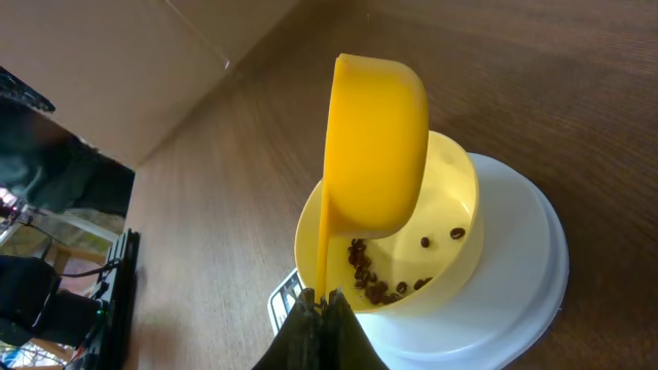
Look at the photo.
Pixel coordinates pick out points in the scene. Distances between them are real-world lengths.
the point at (546, 211) to the point at (361, 159) dist	0.144m.
the point at (567, 142) to the point at (435, 143) dist	0.112m.
the point at (359, 189) to the point at (606, 293) dist	0.169m.
the point at (359, 189) range from camera	0.104m.
the point at (361, 159) depth estimate	0.104m.
nearer to lens (the point at (546, 211) / the point at (567, 142))	The point at (546, 211).
the point at (606, 293) camera depth	0.178m.
